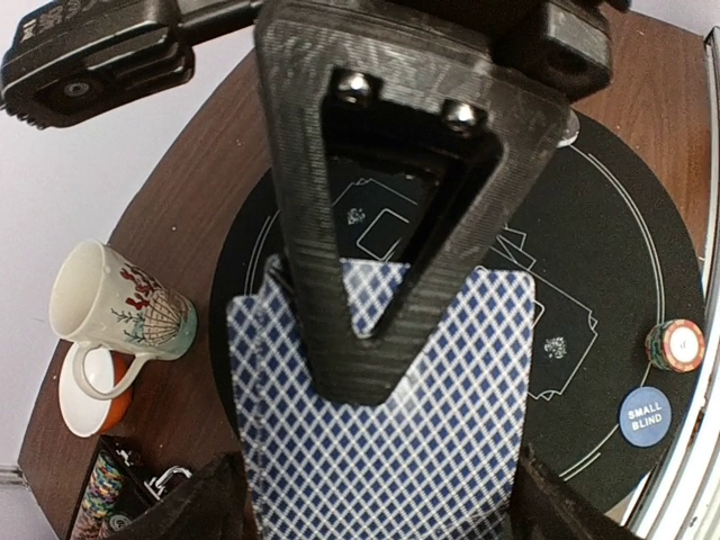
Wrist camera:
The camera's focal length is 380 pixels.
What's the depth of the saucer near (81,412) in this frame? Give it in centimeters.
33.5
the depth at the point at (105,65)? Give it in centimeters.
6.4
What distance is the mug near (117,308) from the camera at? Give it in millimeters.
266
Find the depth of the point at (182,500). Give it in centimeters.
6.5
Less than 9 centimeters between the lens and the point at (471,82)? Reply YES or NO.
YES
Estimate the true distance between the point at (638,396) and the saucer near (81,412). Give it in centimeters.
56.2
